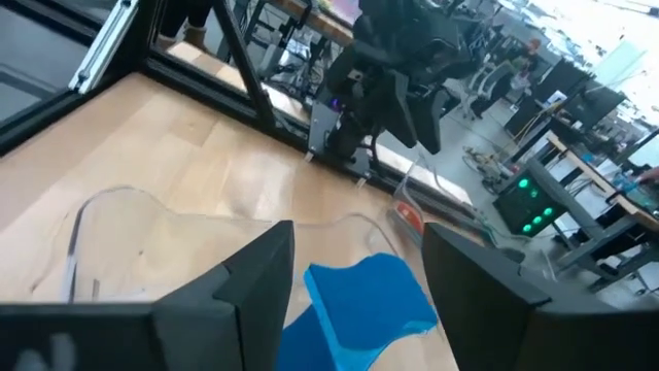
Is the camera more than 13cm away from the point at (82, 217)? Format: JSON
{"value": true}

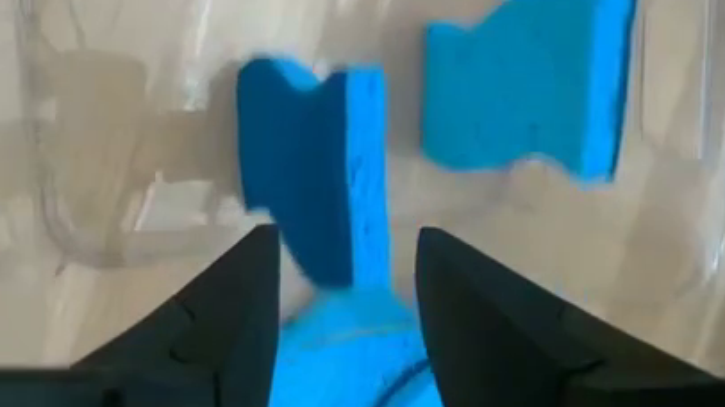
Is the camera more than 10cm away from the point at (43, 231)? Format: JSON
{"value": true}

